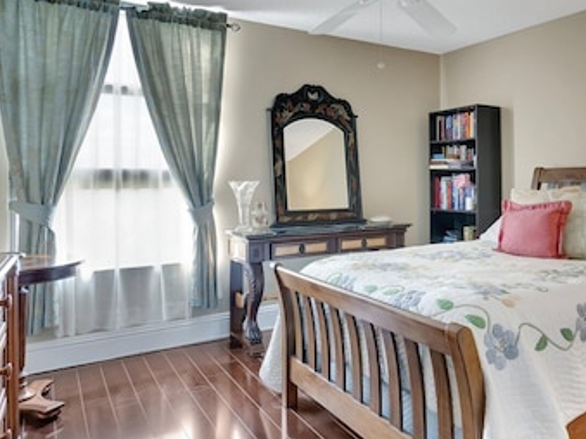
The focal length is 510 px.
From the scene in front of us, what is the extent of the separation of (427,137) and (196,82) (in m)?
2.29

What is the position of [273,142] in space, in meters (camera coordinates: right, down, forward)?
(-0.13, -0.64, 4.28)

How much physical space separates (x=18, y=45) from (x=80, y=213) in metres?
1.12

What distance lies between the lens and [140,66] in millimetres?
3797

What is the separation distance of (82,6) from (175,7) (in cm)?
59

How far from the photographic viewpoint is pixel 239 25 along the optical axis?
413cm

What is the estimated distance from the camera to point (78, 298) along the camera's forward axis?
3853 mm

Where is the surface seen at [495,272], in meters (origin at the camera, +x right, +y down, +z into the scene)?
(0.95, 0.25, 2.26)

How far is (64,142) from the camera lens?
3636mm

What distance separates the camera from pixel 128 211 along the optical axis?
395cm

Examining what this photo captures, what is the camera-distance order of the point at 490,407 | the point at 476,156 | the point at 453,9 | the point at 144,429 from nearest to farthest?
1. the point at 490,407
2. the point at 144,429
3. the point at 453,9
4. the point at 476,156

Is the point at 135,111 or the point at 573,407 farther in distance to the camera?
the point at 135,111

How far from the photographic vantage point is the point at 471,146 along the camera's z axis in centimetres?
441

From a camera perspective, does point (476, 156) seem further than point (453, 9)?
Yes

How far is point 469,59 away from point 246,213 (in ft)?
8.50

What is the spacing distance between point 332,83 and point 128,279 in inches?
89.0

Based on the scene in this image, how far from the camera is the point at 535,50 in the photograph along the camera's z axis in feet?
12.7

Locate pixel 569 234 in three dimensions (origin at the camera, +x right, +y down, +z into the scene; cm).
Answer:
(154, 9, 260)

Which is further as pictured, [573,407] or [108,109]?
[108,109]

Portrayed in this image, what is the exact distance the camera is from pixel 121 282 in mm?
3957

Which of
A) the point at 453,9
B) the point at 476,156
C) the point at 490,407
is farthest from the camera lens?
the point at 476,156

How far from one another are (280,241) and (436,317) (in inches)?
82.2

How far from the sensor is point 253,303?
3.75 meters
